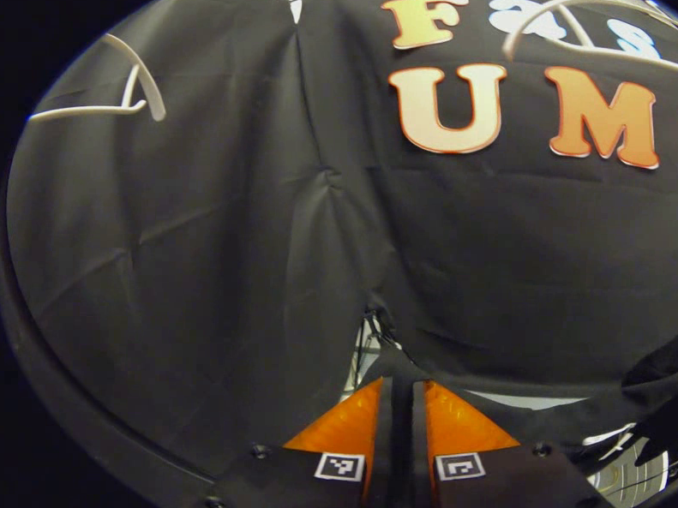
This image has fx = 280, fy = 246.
the point at (518, 271) to the point at (493, 104) depth separation (m) ... 0.217
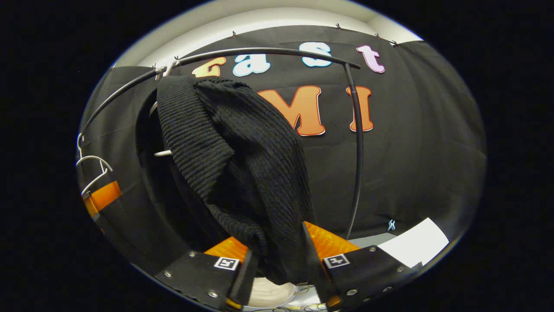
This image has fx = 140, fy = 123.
the point at (305, 79) to the point at (207, 183) depth separation (m) ... 0.574
